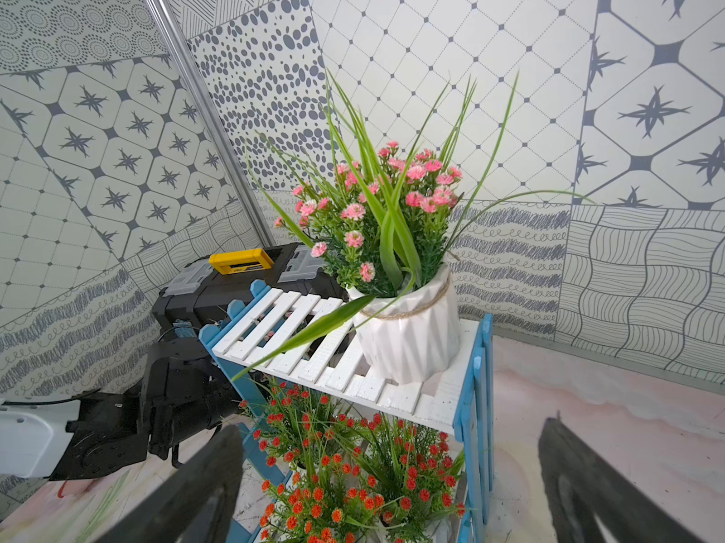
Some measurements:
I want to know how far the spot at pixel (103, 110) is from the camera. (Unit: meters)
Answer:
0.64 meters.
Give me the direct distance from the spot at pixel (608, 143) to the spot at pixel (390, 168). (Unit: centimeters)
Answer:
36 centimeters.
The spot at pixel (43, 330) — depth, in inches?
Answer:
25 inches.
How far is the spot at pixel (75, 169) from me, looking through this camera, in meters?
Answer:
0.63 meters.
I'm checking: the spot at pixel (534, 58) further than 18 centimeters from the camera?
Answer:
Yes.
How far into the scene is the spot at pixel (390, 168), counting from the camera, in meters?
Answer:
0.19 meters.
